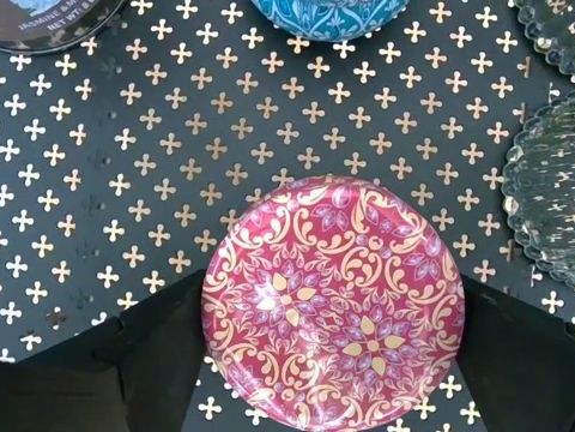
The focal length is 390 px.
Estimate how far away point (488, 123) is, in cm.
13.4
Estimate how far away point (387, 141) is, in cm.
13.5
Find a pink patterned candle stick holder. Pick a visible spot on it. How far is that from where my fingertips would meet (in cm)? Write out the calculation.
Where the fingertips would meet: at (325, 288), depth ≈ 11.0 cm
Pink patterned candle stick holder: at (331, 299), depth ≈ 9.0 cm
Ahead = object depth - fingertip depth = 9.0 - 11.0 = -2.0 cm
Right of the fingertips ≈ -0.1 cm
Down from the fingertips ≈ -0.1 cm
Distance = √(ahead² + right² + down²) = √((-2.0)² + (-0.1)² + (-0.1)²) = 2.0 cm
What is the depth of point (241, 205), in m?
0.134
